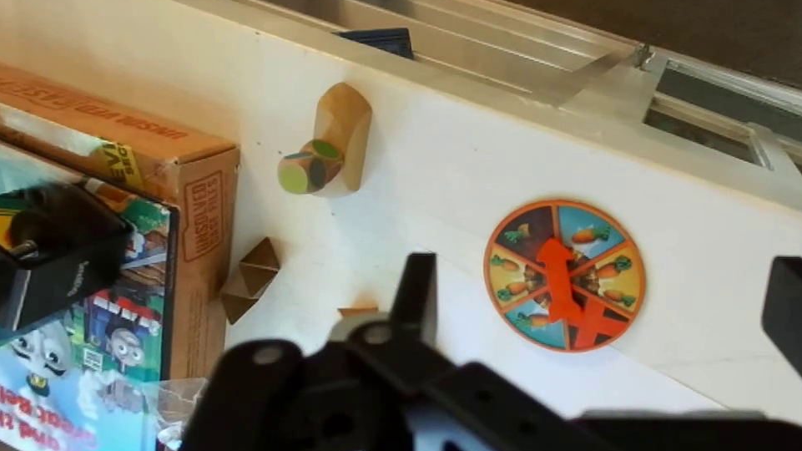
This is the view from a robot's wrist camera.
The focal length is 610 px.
[request] The wheel — how wide is it in reality? Round it.
[reply] Something like 4 inches.
[request] The multicolored knob vs the orange game box, which is nearer the lens?
[reply] The multicolored knob is closer.
[request] Depth to the red arrow pointer, please. Round it.
[reply] Approximately 14 inches.
